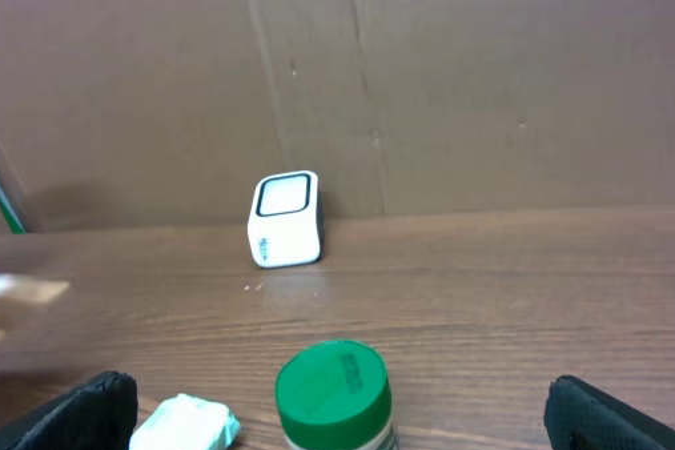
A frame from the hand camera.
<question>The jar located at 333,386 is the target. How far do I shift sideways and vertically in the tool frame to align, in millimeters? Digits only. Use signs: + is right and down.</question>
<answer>[-6, 104]</answer>
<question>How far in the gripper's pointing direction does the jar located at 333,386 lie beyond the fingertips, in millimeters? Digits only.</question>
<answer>112</answer>
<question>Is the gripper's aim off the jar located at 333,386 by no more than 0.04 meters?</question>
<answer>No.</answer>
